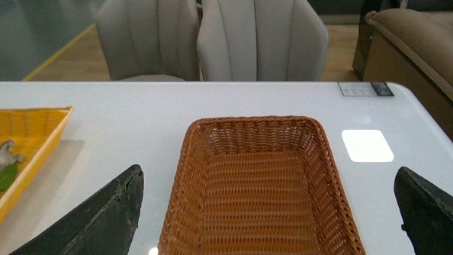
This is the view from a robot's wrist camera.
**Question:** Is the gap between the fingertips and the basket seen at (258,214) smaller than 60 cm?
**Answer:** Yes

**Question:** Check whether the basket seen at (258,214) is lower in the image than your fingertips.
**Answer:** Yes

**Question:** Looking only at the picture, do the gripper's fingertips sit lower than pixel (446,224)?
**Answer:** No

